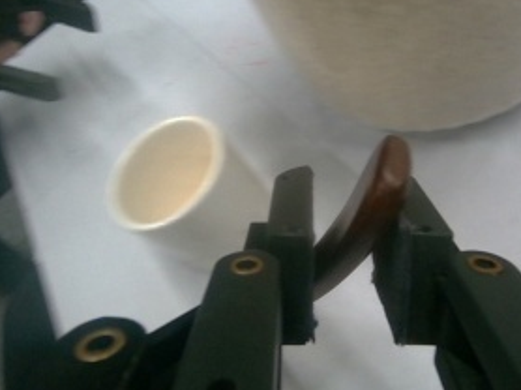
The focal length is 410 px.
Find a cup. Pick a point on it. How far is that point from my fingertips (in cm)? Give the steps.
Where the fingertips would meet: at (336, 201), depth: about 11.2 cm
Cup: at (188, 171), depth: about 23.2 cm
Ahead = object depth - fingertip depth = 23.2 - 11.2 = 12.0 cm
Right of the fingertips: about -7.5 cm
Down from the fingertips: about -1.0 cm
Distance = sqrt(ahead^2 + right^2 + down^2) = sqrt(12.0^2 + (-7.5)^2 + (-1.0)^2) = 14.2 cm
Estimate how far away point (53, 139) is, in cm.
36.5
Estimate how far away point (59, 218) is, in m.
0.311
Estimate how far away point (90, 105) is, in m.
0.372
